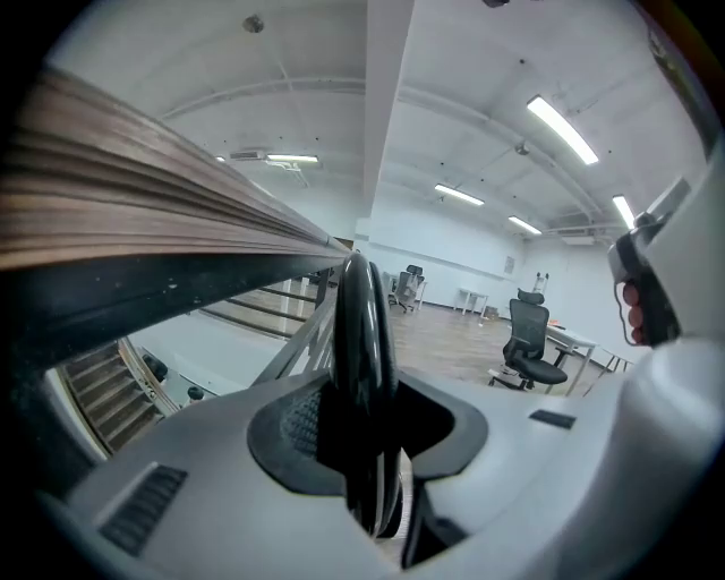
Can you measure pixel x=359, y=231 to pixel x=376, y=178?
A: 1.27 metres
B: 0.65 metres
C: 2.45 metres
-> C
Depth-wise, pixel x=258, y=153 or pixel x=354, y=198: which comes first?
A: pixel x=354, y=198
B: pixel x=258, y=153
-> B
I want to know how far pixel x=494, y=377 is from pixel x=258, y=153.
A: 5.63 metres
B: 21.85 metres
C: 11.09 metres
-> A
